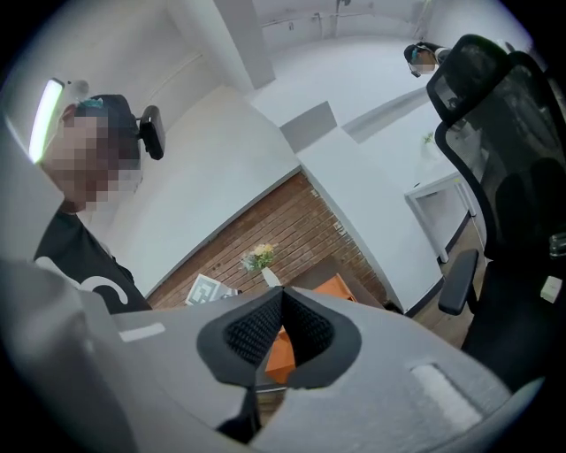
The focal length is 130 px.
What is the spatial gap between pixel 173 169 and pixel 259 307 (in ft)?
5.52

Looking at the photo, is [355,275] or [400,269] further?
[355,275]

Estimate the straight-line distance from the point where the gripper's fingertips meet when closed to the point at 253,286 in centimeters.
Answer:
107.3

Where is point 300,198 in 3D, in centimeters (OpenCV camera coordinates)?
(12.6, -19.6, 102.0)

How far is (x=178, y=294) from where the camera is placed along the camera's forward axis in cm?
118.6

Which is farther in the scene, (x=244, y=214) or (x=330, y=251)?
(x=244, y=214)

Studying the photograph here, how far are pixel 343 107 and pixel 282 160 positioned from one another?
0.71m

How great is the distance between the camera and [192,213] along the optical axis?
1.03m

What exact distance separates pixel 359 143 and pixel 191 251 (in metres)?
1.74

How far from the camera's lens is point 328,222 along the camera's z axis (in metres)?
0.98

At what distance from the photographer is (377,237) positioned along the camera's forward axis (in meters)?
0.73

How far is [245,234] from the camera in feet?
3.53

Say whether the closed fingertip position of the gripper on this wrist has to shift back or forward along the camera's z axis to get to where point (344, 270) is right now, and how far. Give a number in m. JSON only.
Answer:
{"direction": "forward", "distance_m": 0.479}

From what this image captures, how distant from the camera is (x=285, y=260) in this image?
1.01 m

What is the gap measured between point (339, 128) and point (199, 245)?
56.51 inches

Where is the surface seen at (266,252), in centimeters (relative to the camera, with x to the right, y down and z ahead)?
(-10.9, 18.1, 82.8)

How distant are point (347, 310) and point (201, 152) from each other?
58.64 inches

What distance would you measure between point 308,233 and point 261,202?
1.462ft

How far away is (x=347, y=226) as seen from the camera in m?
0.88

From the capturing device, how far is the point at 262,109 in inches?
29.81

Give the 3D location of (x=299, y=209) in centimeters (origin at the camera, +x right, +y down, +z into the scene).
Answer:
(11.8, -11.2, 101.7)

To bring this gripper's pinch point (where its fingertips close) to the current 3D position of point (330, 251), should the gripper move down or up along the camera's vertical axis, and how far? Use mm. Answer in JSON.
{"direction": "down", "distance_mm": 156}

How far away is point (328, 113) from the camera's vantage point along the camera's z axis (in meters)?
0.74

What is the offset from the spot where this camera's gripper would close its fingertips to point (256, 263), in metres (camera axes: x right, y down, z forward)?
(-0.174, 0.203, 0.734)

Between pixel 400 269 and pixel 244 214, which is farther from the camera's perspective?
pixel 244 214
